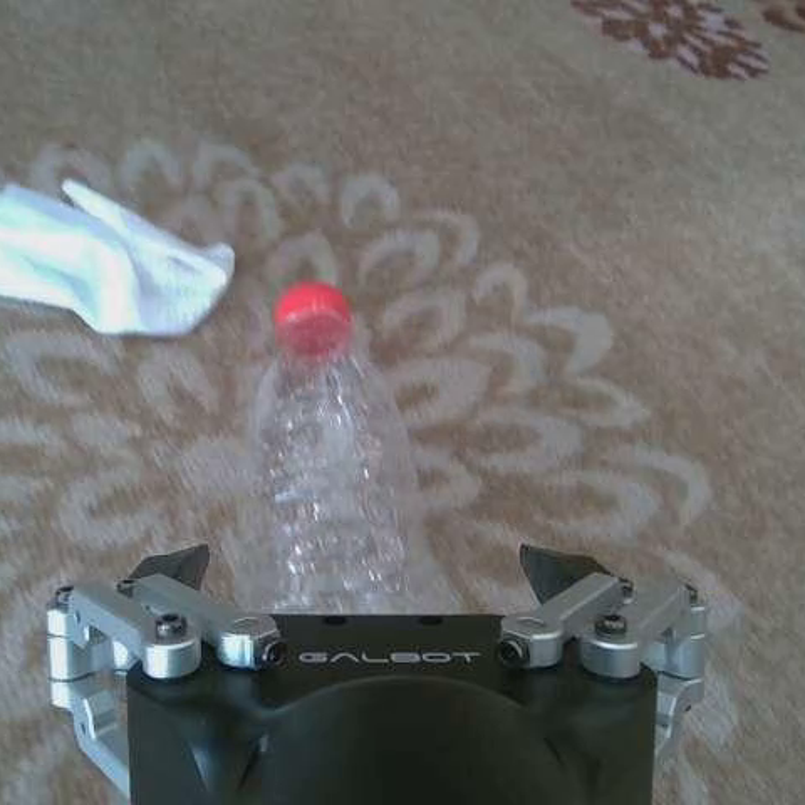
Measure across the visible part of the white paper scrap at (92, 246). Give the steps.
Physical span ≈ 5.5 cm
Endpoints: (72, 311), (108, 198)
Apparent span = √((108 - 72)² + (311 - 198)²) = 119 px
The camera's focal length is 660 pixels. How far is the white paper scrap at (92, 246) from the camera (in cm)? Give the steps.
Depth = focal length × physical span / apparent span = 660 × 5.5 / 119 = 30.5 cm
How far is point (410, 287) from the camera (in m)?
0.35
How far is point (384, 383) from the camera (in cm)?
30.7
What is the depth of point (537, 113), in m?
0.48
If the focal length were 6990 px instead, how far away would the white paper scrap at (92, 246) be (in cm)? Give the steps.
Depth = focal length × physical span / apparent span = 6990 × 5.5 / 119 = 323.1 cm
